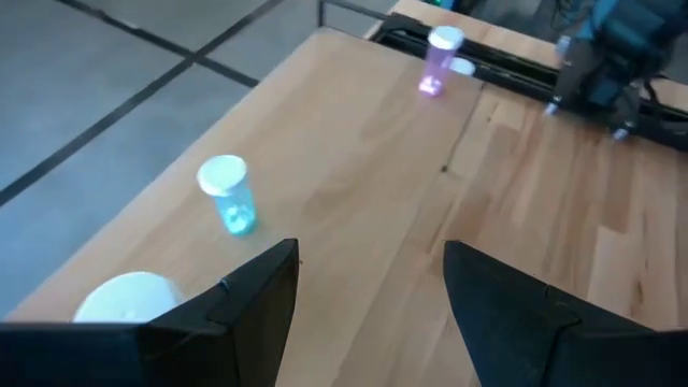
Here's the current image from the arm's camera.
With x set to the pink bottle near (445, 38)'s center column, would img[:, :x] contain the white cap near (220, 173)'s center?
Yes
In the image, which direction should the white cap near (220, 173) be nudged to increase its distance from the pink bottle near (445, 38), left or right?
Left
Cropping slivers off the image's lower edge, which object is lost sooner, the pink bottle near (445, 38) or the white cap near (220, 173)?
The white cap
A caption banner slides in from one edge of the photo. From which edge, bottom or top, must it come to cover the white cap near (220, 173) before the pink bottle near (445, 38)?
Bottom
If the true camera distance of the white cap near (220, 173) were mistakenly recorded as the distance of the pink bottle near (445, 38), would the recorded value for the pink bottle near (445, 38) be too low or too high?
Too low
